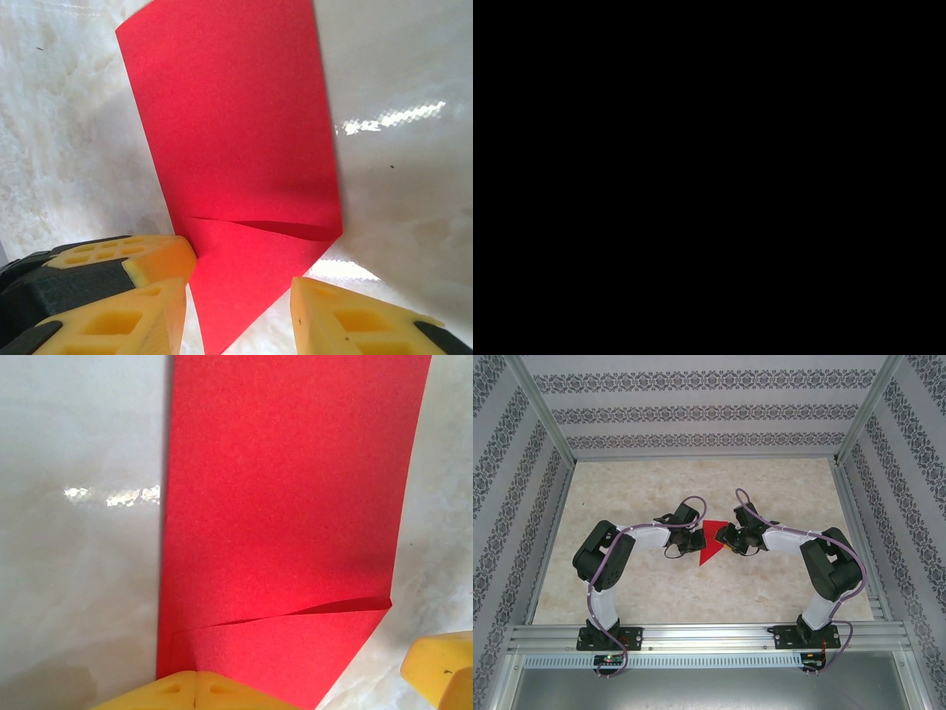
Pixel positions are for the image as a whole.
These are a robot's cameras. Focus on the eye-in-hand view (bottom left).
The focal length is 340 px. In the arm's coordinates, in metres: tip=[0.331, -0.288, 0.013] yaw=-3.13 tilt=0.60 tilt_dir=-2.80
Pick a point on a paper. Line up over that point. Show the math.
Paper: pixel (284, 501)
Going straight down, the gripper lands at: (192, 684)
Error right in the picture ≈ 0.030 m
Error up in the picture ≈ 0.050 m
Picture right, in the arm's axes = (cos(yaw), sin(yaw)) = (cos(-3.13), sin(-3.13)) = (-1.000, -0.012)
Picture up, in the arm's axes = (-sin(yaw), cos(yaw)) = (0.012, -1.000)
Move = error right × picture right + error up × picture up = 0.030 × (-1.000, -0.012) + 0.050 × (0.012, -1.000) = (-0.029, -0.050) m
Target = tip + move = (0.331, -0.288) + (-0.029, -0.050) = (0.302, -0.338) m
Length of the move = √((-0.029)² + (-0.050)²) = 0.058 m
Lined up before the move (within 0.02 m)? 0.058 ≥ 0.02, so no
